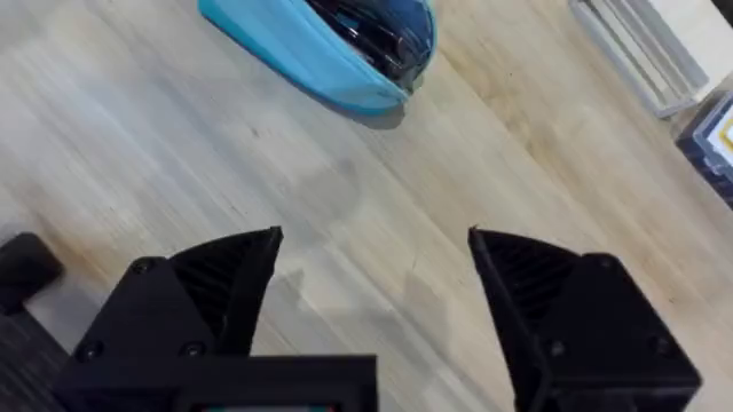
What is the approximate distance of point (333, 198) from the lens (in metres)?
0.411

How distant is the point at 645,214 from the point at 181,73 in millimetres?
523

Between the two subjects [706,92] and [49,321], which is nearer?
[49,321]

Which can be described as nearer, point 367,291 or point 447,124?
point 367,291

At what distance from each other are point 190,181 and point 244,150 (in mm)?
56

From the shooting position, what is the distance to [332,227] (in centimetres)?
40.6

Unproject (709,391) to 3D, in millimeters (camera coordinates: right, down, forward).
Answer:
(376, 214, 465)

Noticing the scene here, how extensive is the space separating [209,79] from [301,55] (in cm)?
10.0

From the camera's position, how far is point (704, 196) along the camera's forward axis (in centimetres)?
50.6

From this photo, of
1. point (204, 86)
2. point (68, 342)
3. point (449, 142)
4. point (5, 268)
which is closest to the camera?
point (5, 268)

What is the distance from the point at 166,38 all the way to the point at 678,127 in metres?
0.588

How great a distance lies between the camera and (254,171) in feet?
1.310

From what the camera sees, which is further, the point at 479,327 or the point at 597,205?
the point at 597,205

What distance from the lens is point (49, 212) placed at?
14.12 inches

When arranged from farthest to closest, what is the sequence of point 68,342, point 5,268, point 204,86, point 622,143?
point 622,143 > point 204,86 > point 68,342 > point 5,268

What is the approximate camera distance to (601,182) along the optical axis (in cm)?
47.8

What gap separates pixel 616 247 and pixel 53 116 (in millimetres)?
579

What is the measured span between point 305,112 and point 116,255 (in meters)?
0.214

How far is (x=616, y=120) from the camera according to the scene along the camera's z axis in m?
0.495

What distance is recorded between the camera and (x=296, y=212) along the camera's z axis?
401mm

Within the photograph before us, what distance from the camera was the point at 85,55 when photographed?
0.384m

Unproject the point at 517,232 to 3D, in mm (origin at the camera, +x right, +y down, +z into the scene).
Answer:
(154, 35, 444)

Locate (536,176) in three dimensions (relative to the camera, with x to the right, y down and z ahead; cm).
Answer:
(18.2, -2.6, 46.1)
